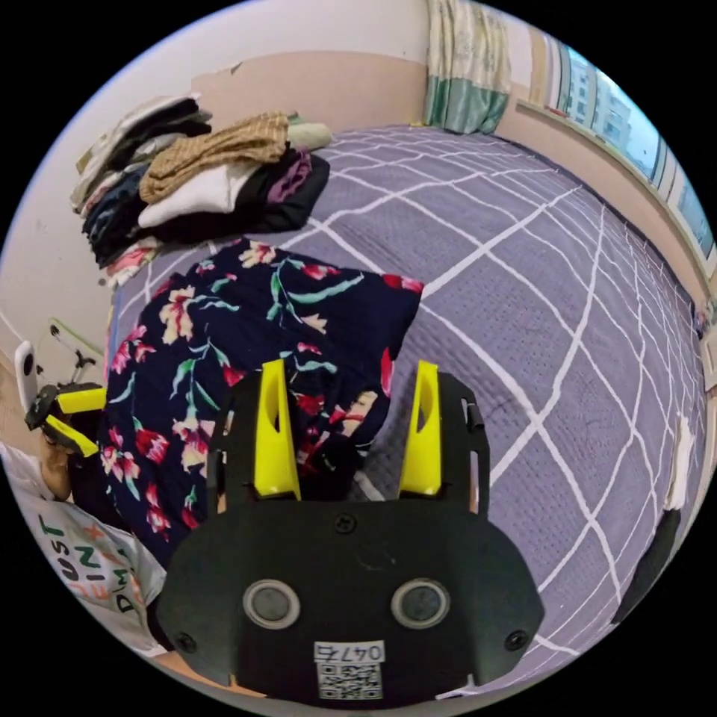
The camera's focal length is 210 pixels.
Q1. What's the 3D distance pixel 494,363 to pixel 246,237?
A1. approximately 0.501 m

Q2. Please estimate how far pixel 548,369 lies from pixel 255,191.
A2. approximately 0.572 m

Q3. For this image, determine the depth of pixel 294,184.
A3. approximately 0.332 m

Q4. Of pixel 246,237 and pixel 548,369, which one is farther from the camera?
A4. pixel 246,237

